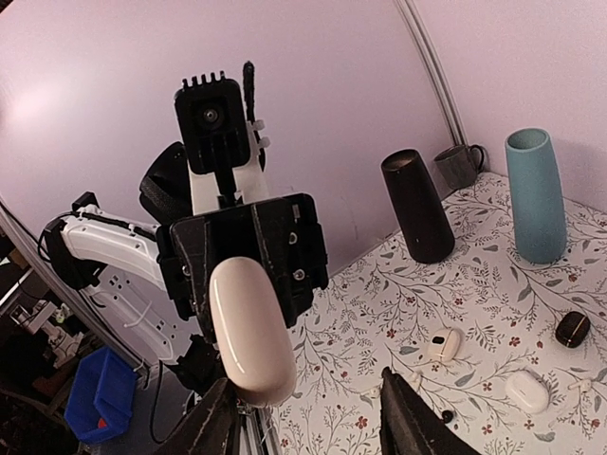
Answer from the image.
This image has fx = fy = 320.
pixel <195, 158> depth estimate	6.5 in
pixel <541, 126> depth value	19.2 in
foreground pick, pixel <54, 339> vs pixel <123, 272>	Pixel <123, 272>
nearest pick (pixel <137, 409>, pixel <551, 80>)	Pixel <551, 80>
